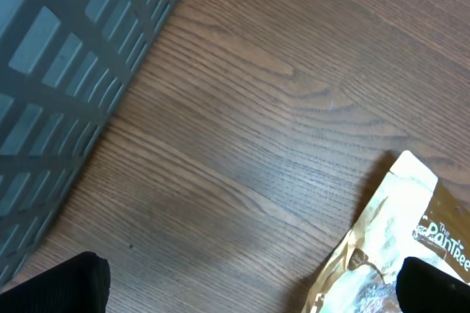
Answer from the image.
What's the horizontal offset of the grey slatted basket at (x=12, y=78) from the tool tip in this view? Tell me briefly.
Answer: Close to 9.4 cm to the left.
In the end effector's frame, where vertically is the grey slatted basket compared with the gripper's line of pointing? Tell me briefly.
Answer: Nudge it 5.0 cm up.
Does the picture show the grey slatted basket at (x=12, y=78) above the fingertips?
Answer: Yes.
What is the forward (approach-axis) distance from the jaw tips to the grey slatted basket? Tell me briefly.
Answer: About 5.2 cm along the axis.
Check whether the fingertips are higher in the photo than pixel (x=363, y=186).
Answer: No.
